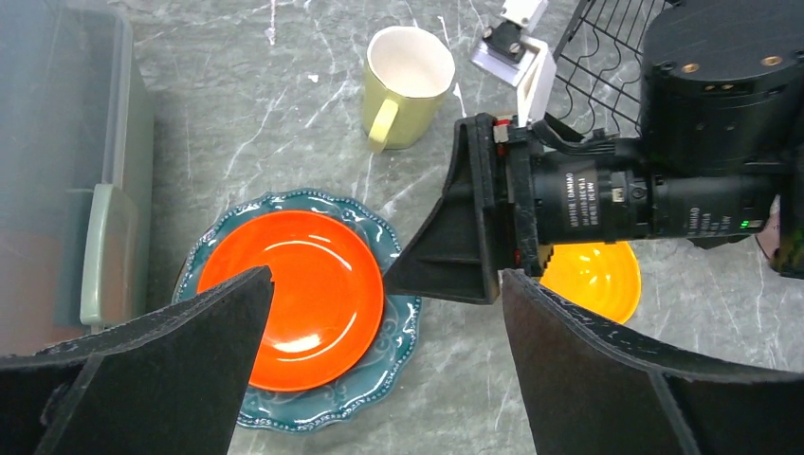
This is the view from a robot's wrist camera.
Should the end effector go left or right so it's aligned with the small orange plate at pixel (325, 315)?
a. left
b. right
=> a
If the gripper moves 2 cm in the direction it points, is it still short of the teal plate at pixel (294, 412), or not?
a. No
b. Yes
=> a
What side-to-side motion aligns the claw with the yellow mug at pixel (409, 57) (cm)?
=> right by 1.1 cm
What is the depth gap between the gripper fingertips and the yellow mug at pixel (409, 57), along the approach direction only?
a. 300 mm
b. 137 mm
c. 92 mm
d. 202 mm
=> a
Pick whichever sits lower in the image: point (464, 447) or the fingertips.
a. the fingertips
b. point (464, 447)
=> b
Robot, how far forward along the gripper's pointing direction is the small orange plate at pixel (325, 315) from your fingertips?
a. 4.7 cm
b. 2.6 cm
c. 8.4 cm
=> c
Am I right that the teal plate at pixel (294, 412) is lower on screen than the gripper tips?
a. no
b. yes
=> b
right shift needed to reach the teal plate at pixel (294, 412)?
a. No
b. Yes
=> a
